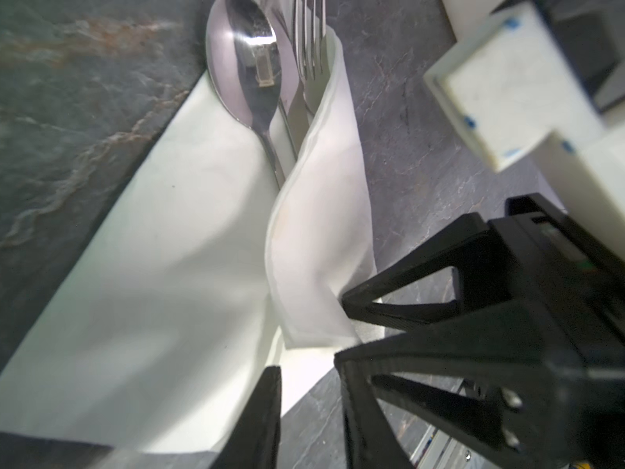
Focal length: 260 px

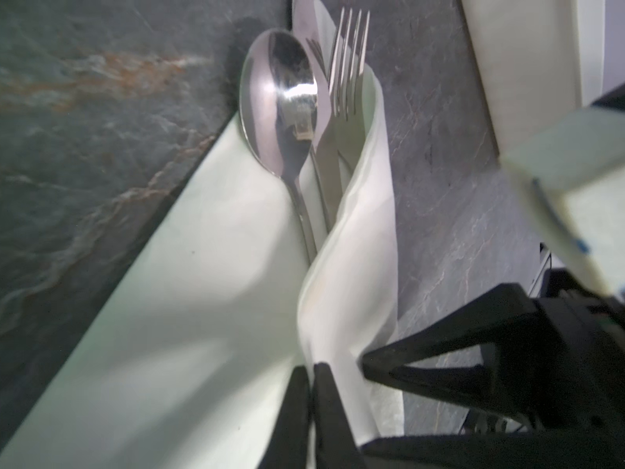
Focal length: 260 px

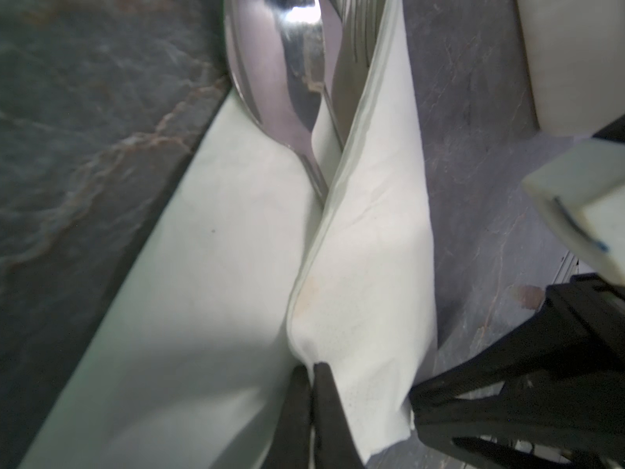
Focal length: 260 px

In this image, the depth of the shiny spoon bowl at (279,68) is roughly 7.8 cm.
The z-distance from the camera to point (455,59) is 15.3 cm.
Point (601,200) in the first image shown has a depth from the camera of 6.9 cm.
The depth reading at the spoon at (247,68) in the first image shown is 12.0 cm.
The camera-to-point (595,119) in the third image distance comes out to 22.5 cm.
